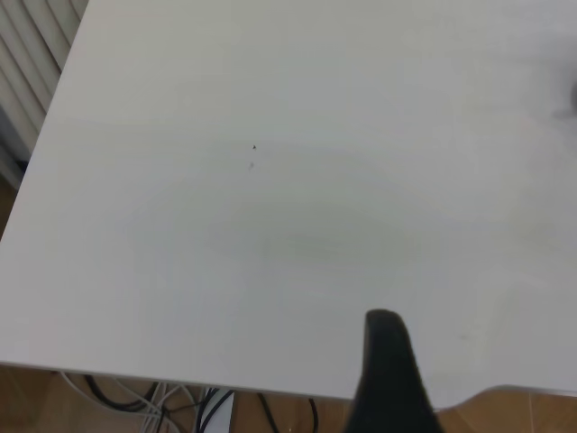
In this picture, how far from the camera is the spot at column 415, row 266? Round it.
19 in.

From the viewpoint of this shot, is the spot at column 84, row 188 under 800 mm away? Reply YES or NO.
YES.

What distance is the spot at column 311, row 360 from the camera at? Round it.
18 in.

